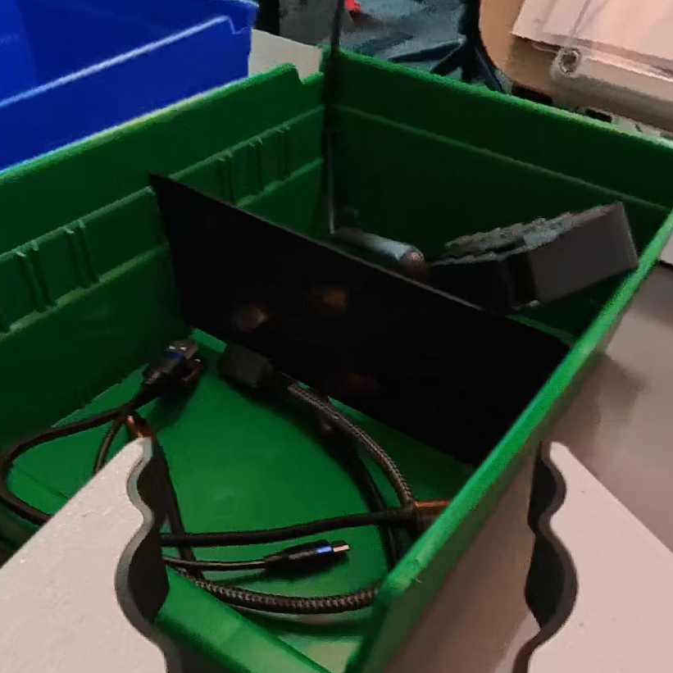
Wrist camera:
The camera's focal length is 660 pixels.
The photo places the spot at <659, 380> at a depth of 352mm.
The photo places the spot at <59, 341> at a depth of 289mm.
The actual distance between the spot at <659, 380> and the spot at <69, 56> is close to 460mm.
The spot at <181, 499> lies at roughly 265mm from the camera.
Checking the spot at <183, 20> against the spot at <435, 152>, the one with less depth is the spot at <435, 152>.
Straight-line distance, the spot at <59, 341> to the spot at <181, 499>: 86mm.
